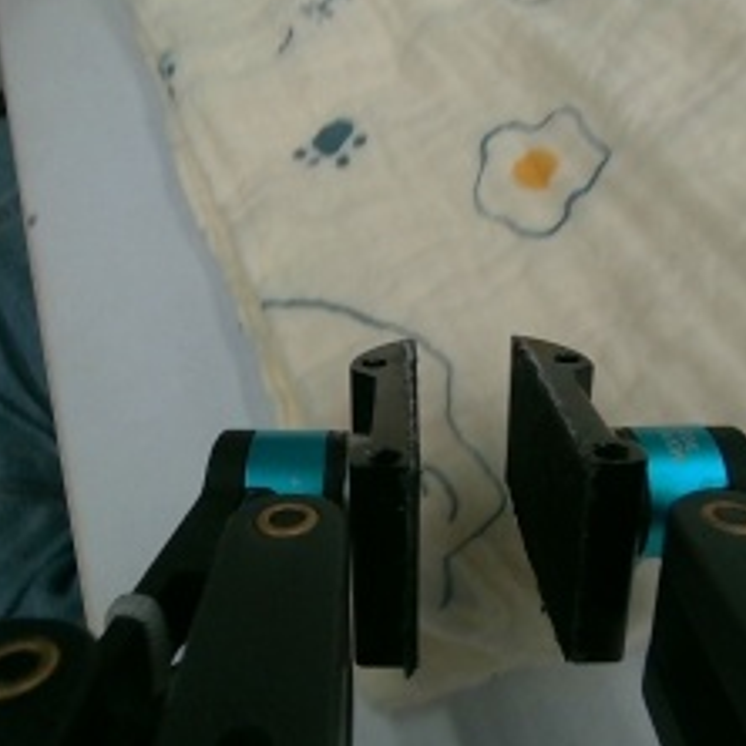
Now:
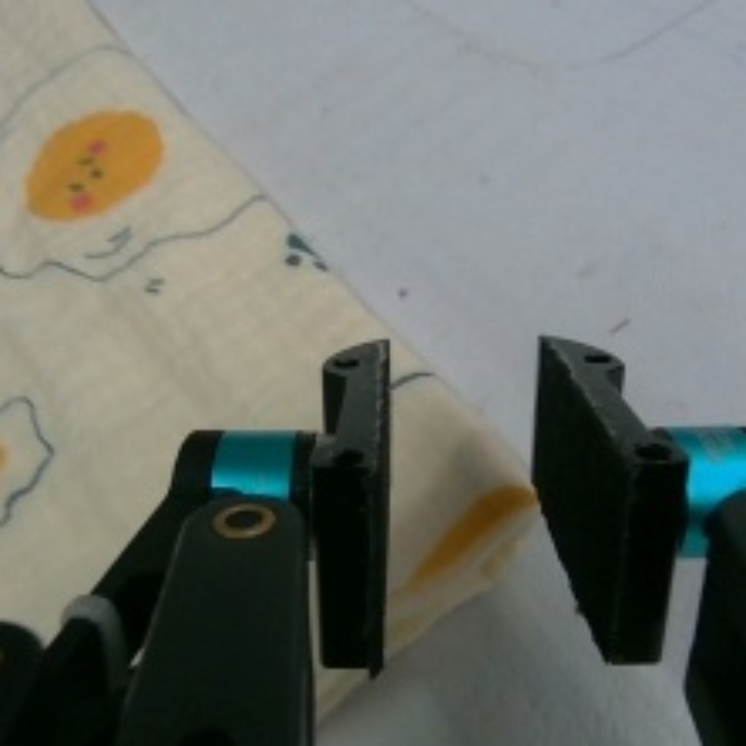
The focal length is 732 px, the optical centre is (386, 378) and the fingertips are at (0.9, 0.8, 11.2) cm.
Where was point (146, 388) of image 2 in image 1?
[699, 77]
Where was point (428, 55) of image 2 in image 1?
out of view
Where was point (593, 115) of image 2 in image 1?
out of view
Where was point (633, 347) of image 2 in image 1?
out of view
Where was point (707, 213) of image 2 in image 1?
out of view
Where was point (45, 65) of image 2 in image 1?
out of view
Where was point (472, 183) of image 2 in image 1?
out of view
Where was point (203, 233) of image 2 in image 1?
out of view
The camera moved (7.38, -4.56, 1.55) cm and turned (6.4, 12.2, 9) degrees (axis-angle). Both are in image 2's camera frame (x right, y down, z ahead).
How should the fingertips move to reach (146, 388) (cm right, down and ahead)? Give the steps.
In image 1: (699, 77)
Lens distortion: small
Without the rotation = (699, 77) rotated by (-6.4, -12.2, -9) degrees = (481, 154)
Disparity in x = 481 - 146 = 335 px
Pixels from centre = 481 - 386 = 95 px
Depth = (focal length · move right - pixels from centre · move ahead) / disparity = (732 · 7.38 - 95 · 1.55) / 335 = (5402.16 - 147.25) / 335 = 5254.91 / 335 = 15.7 cm
Right of the camera = (x - centre x) · depth / focal length = (146 - 386) · 15.7 / 732 = -5.1 cm
Down from the camera = (y - centre y) · depth / focal length = (388 - 378) · 15.7 / 732 = 0.2 cm
From the fingertips = (right, down, depth) - fingertips = (-5.1, 0.2, 15.7) - (0.9, 0.8, 11.2) = (-6.0, -0.6, 4.5) cm
Between the fingers? no
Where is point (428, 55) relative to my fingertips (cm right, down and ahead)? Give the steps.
In image 1: out of view, so can't triangulate
Depth ≈ 19.2 cm
Right of the camera = (x - centre x) · depth / focal length = (428 - 386) · 19.2 / 732 = 1.1 cm
Down from the camera = (y - centre y) · depth / focal length = (55 - 378) · 19.2 / 732 = -8.5 cm
From the fingertips = (right, down, depth) - fingertips = (1.1, -8.5, 19.2) - (0.9, 0.8, 11.2) = (0.2, -9.3, 8.0) cm
Between the fingers? no
